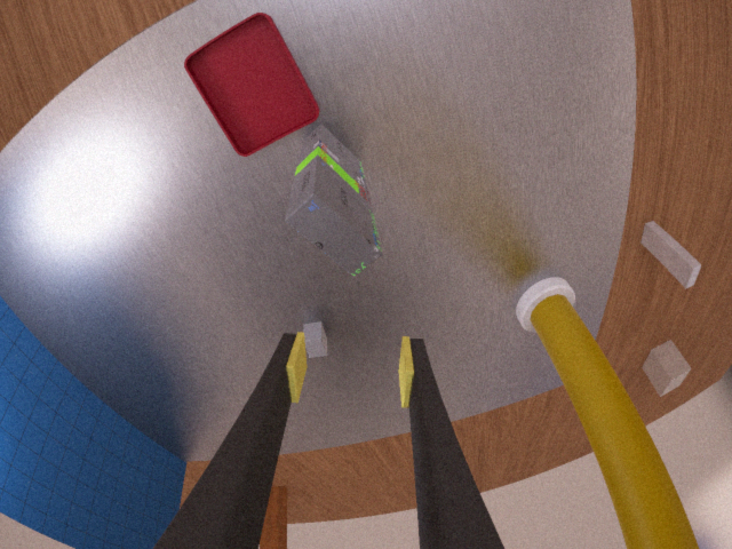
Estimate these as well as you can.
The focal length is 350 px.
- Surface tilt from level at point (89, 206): 0°
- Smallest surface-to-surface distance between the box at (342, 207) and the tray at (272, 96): 0.7 cm
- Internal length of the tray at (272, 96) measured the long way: 10.4 cm
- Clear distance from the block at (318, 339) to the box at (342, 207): 19.2 cm
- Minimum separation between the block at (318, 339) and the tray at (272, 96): 22.6 cm
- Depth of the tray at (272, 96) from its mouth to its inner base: 1.0 cm
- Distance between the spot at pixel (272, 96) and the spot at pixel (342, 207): 15.5 cm
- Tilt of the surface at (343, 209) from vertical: 0°
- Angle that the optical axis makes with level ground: 52°
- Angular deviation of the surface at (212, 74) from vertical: 90°
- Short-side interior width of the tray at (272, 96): 7.9 cm
